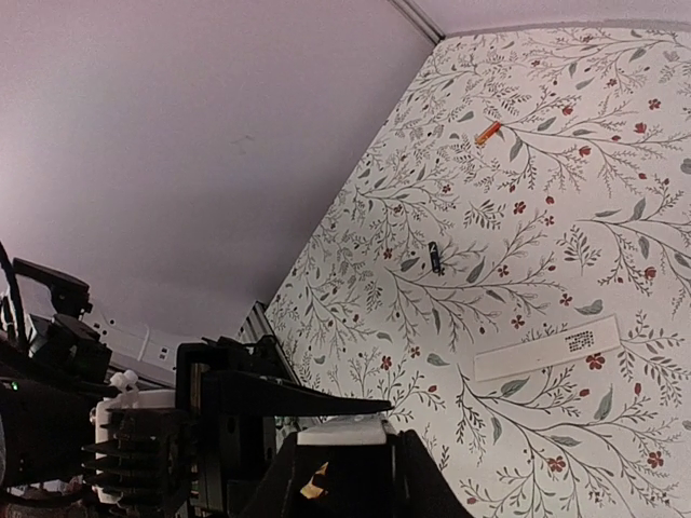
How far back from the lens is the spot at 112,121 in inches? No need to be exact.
21

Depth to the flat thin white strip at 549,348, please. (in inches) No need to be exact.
12

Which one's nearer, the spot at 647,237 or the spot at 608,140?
spot at 647,237

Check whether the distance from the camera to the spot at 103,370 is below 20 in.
Yes

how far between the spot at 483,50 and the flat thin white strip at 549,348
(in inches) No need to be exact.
21

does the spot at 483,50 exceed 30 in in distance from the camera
No

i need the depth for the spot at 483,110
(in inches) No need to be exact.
20

